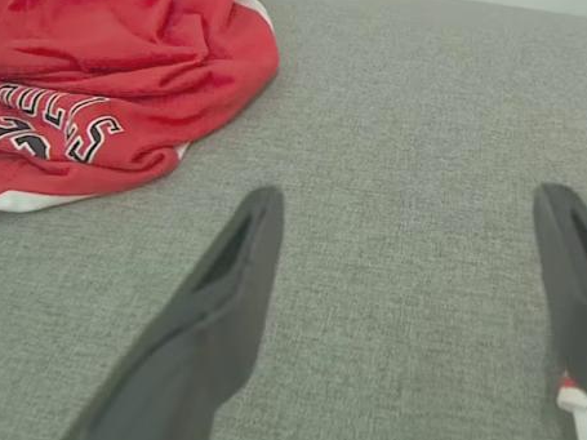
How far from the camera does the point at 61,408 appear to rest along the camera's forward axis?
0.617ft

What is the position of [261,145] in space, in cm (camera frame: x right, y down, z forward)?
(-1.2, -3.2, 26.4)

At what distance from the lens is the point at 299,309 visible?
20.4 cm

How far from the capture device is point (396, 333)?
0.196 m

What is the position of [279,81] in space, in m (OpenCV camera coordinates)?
(-0.006, -0.067, 0.302)

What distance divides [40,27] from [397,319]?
0.218 meters

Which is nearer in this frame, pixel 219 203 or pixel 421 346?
pixel 421 346

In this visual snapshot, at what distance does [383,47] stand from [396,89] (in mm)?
52

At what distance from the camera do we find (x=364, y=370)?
188 mm

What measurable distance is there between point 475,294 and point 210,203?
0.339 ft

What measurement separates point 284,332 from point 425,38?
0.717ft

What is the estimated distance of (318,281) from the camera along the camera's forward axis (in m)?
0.211

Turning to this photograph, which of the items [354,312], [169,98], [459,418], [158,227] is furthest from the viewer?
[169,98]

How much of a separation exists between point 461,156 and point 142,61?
13.9 cm

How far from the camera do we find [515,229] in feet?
0.728

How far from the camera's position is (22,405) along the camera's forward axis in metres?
0.189

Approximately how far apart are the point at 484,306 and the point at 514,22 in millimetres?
246

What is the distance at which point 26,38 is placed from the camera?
0.295m

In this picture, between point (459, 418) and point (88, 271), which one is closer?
point (459, 418)

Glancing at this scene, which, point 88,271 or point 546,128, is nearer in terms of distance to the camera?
point 88,271

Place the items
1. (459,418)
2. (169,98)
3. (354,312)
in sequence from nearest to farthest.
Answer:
(459,418)
(354,312)
(169,98)

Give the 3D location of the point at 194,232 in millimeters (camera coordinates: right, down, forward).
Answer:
(-34, 4, 230)

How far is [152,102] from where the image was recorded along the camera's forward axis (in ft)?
0.859
